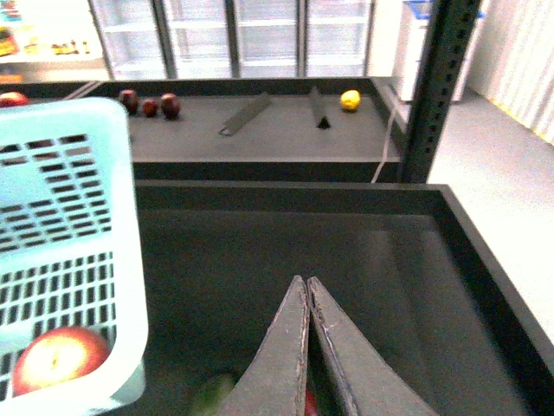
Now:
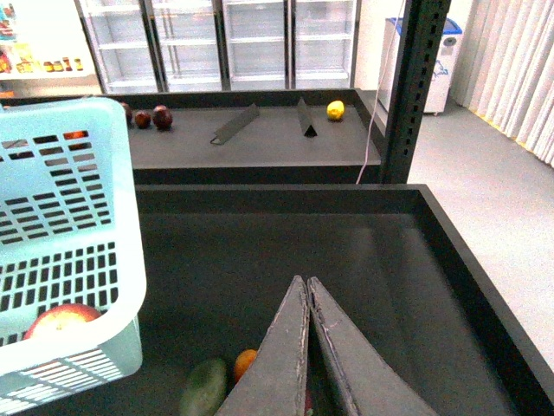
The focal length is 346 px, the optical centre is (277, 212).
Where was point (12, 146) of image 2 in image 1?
[6, 150]
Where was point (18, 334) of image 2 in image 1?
[14, 353]
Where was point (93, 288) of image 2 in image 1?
[93, 302]
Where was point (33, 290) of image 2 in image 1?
[30, 304]
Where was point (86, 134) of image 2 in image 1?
[84, 138]
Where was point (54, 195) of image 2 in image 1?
[51, 202]
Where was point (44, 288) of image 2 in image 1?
[41, 301]
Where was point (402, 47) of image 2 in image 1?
[429, 36]
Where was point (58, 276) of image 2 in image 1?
[56, 289]
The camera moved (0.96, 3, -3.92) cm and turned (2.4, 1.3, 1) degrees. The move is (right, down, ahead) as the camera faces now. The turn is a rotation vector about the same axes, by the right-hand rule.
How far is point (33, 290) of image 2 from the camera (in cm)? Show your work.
Match in image 1: (30, 304)
Lens distortion: small
Without the rotation = (30, 304) rotated by (-2.4, -1.3, -1) degrees = (17, 326)
Disparity in y = 326 − 290 = 36 px
Pixels from centre = 326 − 212 = 114 px
Depth = (focal length × move down − pixels from centre × move ahead) ÷ disparity = (346 × 3 − 114 × (-3.92)) ÷ 36 = (1038 − (-446.88)) ÷ 36 = 1484.88 ÷ 36 = 41.2 cm
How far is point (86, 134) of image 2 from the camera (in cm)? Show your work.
Match in image 1: (84, 138)
Lens distortion: small
Without the rotation = (84, 138) rotated by (-2.4, -1.3, -1) degrees = (74, 156)
Disparity in y = 156 − 134 = 22 px
Pixels from centre = 156 − 212 = -56 px
Depth = (focal length × move down − pixels from centre × move ahead) ÷ disparity = (346 × 3 − (-56) × (-3.92)) ÷ 22 = (1038 − 219.52) ÷ 22 = 818.48 ÷ 22 = 37.2 cm
